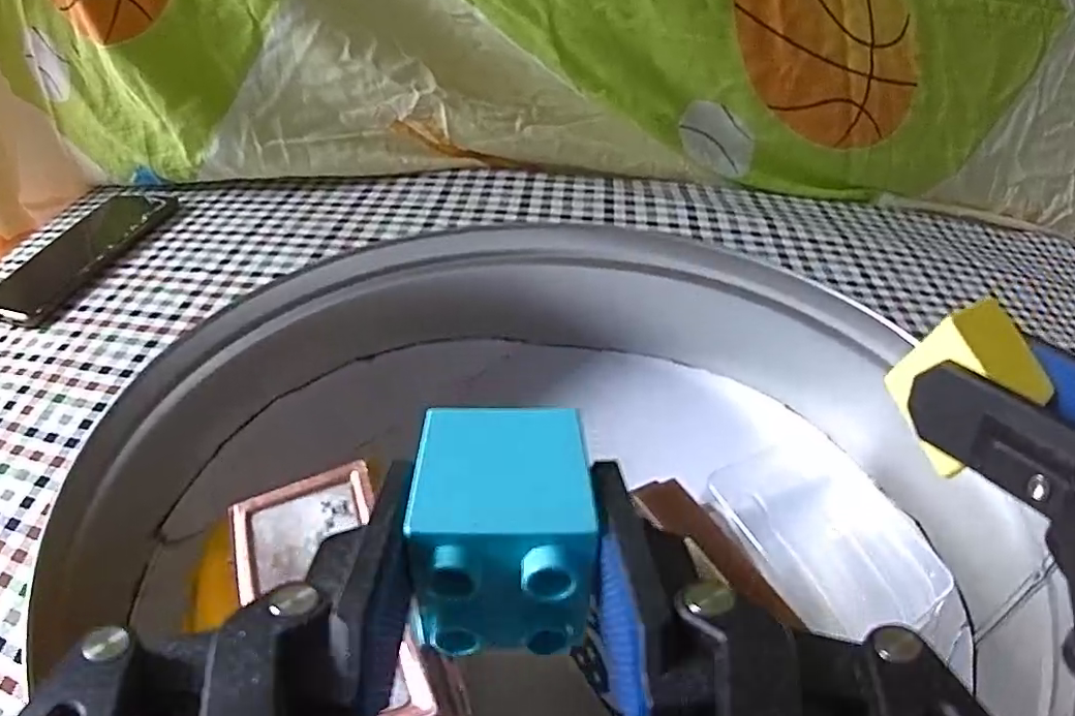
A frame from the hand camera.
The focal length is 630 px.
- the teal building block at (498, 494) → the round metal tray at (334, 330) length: 14.0 centimetres
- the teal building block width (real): 3.2 centimetres
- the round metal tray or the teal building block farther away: the round metal tray
